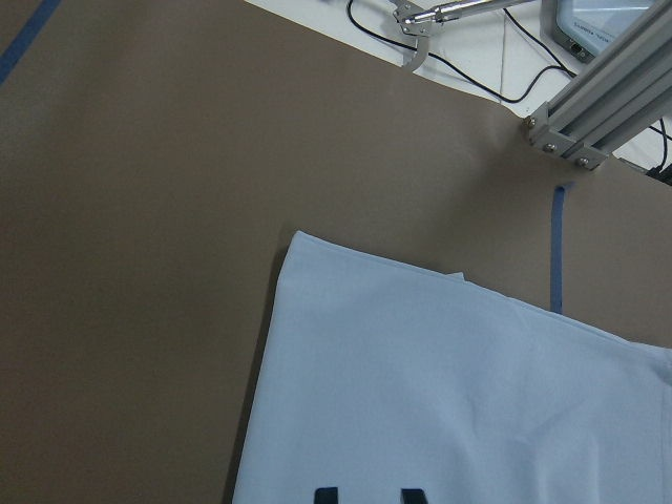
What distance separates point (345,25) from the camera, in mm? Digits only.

557

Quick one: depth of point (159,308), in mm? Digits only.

270

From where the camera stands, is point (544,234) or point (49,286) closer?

point (49,286)

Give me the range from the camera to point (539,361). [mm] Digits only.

335

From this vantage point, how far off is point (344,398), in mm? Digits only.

282

